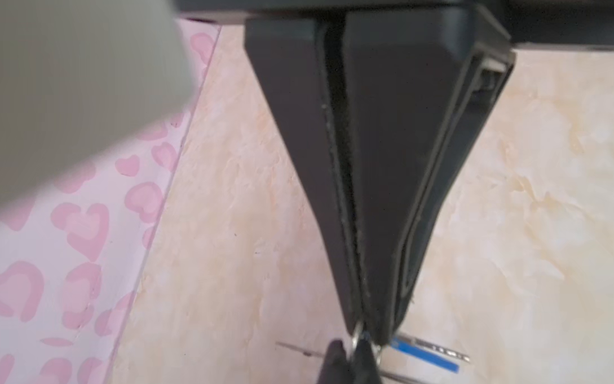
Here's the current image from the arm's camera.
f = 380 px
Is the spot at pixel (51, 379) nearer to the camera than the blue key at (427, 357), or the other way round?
the blue key at (427, 357)
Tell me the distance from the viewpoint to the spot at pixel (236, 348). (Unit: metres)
0.424 m
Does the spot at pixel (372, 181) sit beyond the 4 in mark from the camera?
no
